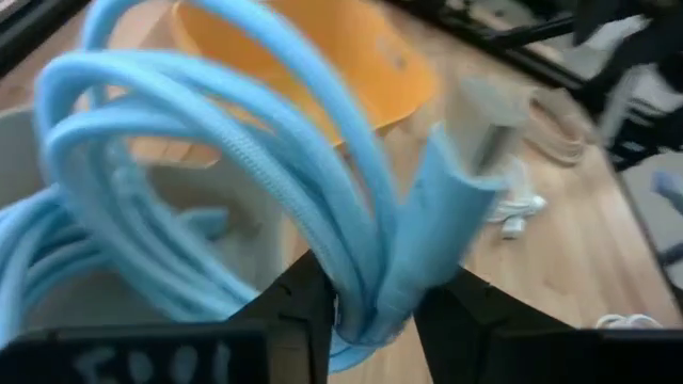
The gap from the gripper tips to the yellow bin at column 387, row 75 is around 30.5cm.
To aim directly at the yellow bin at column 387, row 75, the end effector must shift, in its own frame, up.
